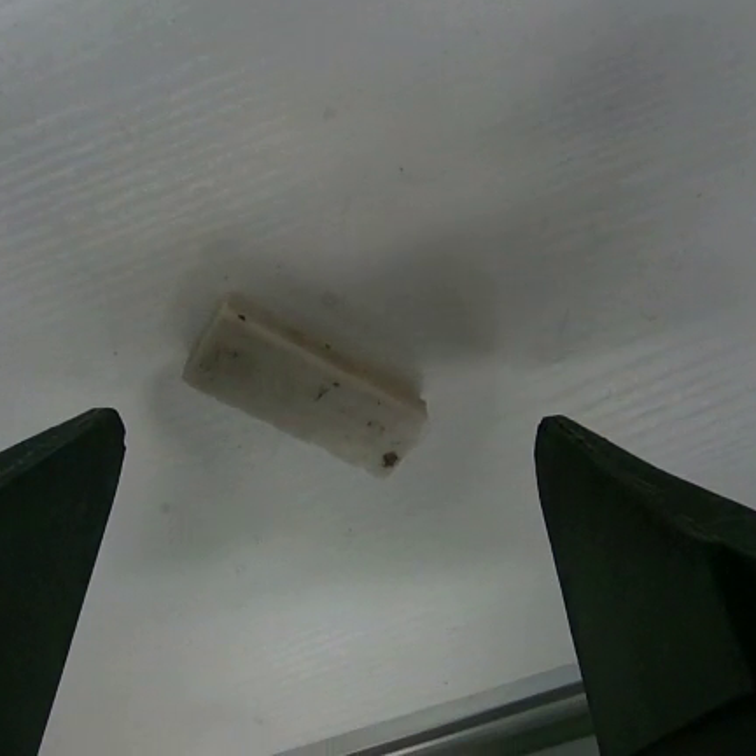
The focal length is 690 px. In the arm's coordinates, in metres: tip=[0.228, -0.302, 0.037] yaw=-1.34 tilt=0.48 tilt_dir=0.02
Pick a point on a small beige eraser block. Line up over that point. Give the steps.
Small beige eraser block: pixel (254, 361)
Where the gripper would land: (322, 409)
Error right in the image ≈ -0.014 m
Error up in the image ≈ 0.013 m
Image right, in the arm's axes = (cos(yaw), sin(yaw)) = (cos(-1.34), sin(-1.34)) = (0.229, -0.973)
Image up, in the arm's axes = (-sin(yaw), cos(yaw)) = (0.973, 0.229)
Move = error right · image right + error up · image up = -0.014 · (0.229, -0.973) + 0.013 · (0.973, 0.229) = (0.009, 0.017) m
New position = tip + move = (0.228, -0.302) + (0.009, 0.017) = (0.237, -0.285) m
Distance to move = √(0.009² + 0.017²) = 0.019 m
Lined up before the move (within 0.02 m)? 0.019 < 0.02, so yes
